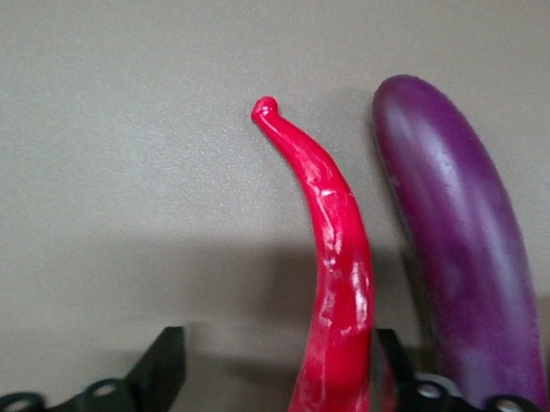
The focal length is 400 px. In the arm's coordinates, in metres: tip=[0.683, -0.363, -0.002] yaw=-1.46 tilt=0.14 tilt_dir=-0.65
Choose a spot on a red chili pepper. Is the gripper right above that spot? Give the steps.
Red chili pepper: at (330, 394)
Where the gripper would land: (279, 337)
Offset right in the image ≈ 0.018 m
Offset up in the image ≈ -0.013 m
Image right, in the arm's axes = (cos(yaw), sin(yaw)) = (cos(-1.46), sin(-1.46)) = (0.111, -0.994)
Image up, in the arm's axes = (-sin(yaw), cos(yaw)) = (0.994, 0.111)
Move = offset right * image right + offset up * image up = 0.018 * (0.111, -0.994) + (-0.013) * (0.994, 0.111) = (-0.011, -0.019) m
New position = tip + move = (0.683, -0.363) + (-0.011, -0.019) = (0.672, -0.382) m
Distance to move = sqrt((-0.011)^2 + (-0.019)^2) = 0.022 m
Lined up (within 0.02 m)? 0.022 >= 0.02, so no
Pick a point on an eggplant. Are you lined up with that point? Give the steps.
Eggplant: at (452, 201)
Where the gripper would land: (279, 337)
Offset right in the image ≈ 0.063 m
Offset up in the image ≈ 0.057 m
Image right, in the arm's axes = (cos(yaw), sin(yaw)) = (cos(-1.46), sin(-1.46)) = (0.111, -0.994)
Image up, in the arm's axes = (-sin(yaw), cos(yaw)) = (0.994, 0.111)
Move = offset right * image right + offset up * image up = 0.063 * (0.111, -0.994) + 0.057 * (0.994, 0.111) = (0.064, -0.056) m
New position = tip + move = (0.683, -0.363) + (0.064, -0.056) = (0.747, -0.419) m
Distance to move = sqrt(0.064^2 + (-0.056)^2) = 0.085 m
Lined up (within 0.02 m)? 0.085 >= 0.02, so no
